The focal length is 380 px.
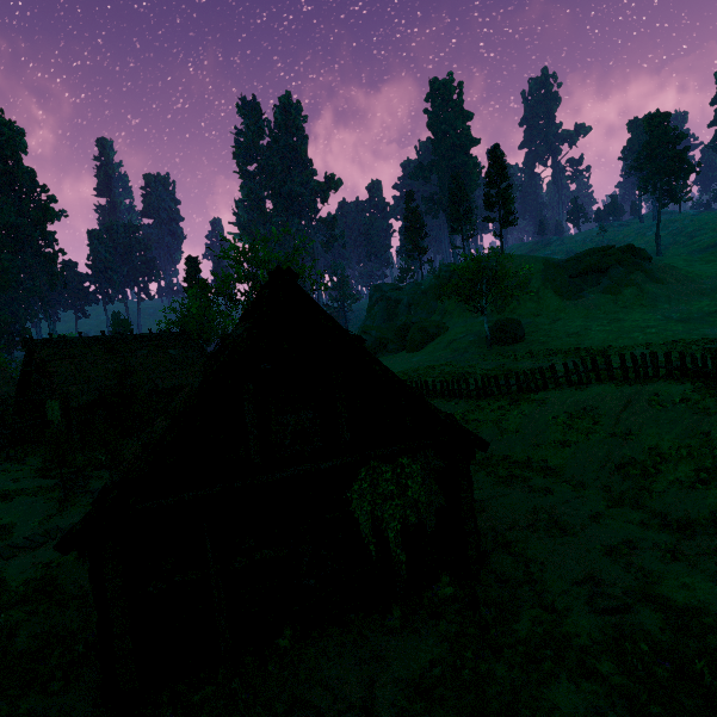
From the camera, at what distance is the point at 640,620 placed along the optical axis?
7.93 metres

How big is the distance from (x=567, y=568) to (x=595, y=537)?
1.87 m

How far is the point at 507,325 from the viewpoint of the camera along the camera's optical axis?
39578 mm

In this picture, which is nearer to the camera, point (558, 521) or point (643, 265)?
point (558, 521)

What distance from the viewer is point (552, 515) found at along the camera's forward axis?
12324 mm

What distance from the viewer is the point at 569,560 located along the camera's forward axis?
10065mm

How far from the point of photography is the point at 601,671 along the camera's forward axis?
22.9ft

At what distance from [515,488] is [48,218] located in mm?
93897

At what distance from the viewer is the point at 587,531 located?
11.3m

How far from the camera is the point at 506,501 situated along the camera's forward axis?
13.6 m

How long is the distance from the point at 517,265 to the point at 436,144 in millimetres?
40193

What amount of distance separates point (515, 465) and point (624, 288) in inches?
1541

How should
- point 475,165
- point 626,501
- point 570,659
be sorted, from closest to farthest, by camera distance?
point 570,659 → point 626,501 → point 475,165

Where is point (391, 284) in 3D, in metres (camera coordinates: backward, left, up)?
(-72.30, -6.38, 14.13)

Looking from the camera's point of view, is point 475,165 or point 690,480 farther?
point 475,165

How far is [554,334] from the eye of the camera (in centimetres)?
3977

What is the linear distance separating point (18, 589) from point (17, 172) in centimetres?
9786

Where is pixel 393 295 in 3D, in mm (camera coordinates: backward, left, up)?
(-67913, -6202, 11354)

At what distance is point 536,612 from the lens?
27.7ft

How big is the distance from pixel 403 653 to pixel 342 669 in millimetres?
1239

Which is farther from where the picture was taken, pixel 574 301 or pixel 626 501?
pixel 574 301

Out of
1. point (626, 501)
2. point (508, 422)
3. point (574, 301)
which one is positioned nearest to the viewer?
point (626, 501)

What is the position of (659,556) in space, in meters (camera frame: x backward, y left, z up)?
(-9.81, -7.56, -4.96)
